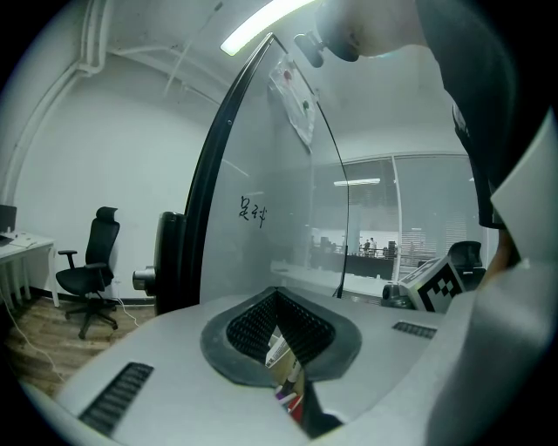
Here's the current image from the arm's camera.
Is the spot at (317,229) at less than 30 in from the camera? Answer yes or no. yes
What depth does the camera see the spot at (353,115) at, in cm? 178.5 cm
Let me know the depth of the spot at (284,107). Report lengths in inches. 8.5 in
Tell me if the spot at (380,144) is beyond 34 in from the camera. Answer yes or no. yes
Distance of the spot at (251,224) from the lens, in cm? 16.1 cm
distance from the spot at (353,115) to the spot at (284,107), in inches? 106.4 in
